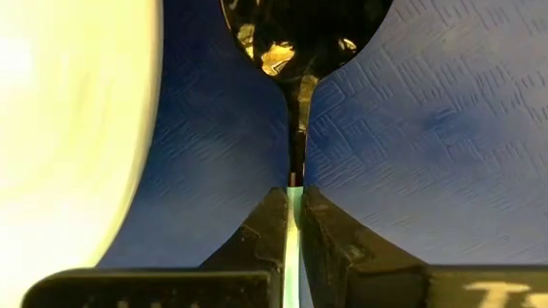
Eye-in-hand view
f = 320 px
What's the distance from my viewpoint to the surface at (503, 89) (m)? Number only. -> 0.099
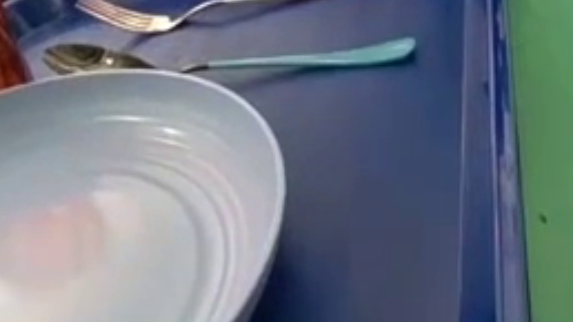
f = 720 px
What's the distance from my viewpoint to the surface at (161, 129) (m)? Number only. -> 0.337
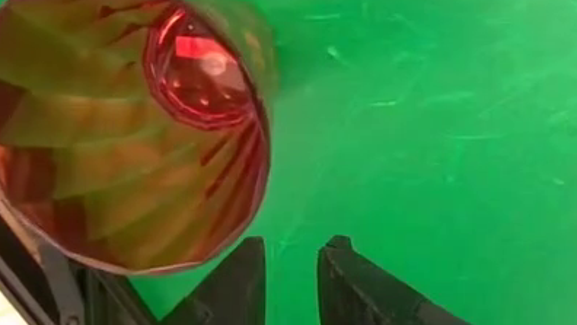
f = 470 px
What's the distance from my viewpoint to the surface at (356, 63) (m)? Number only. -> 0.220
